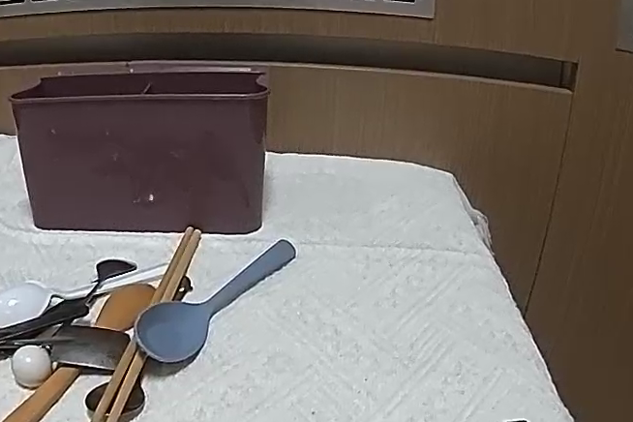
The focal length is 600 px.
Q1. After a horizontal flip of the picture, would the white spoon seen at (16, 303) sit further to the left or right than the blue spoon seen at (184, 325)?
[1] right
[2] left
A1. [1]

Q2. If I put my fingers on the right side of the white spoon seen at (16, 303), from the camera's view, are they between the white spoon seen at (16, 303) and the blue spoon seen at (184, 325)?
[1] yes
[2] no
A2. [1]

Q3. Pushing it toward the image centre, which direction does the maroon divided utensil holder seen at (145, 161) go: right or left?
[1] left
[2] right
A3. [2]

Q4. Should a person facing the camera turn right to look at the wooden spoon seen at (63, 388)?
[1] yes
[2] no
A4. [1]

